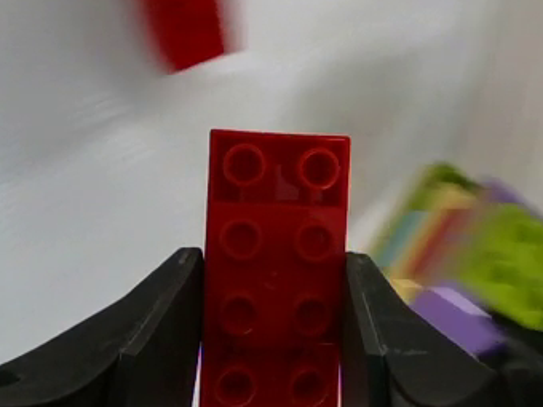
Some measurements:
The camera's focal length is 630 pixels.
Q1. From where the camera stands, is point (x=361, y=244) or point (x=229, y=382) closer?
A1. point (x=229, y=382)

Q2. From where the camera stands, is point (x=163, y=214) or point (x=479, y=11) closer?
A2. point (x=163, y=214)

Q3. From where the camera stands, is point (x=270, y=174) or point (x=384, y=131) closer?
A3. point (x=270, y=174)

